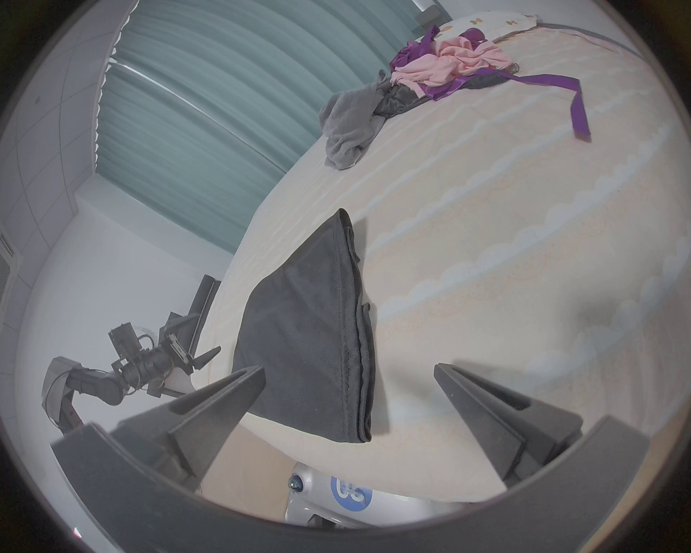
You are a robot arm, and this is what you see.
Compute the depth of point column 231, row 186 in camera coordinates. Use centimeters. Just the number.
162.4
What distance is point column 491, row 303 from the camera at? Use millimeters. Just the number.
96
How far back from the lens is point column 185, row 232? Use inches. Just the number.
80.1
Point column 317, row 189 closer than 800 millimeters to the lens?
Yes.
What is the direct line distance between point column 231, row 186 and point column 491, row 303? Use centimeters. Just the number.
219.3
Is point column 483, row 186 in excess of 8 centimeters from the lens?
Yes.
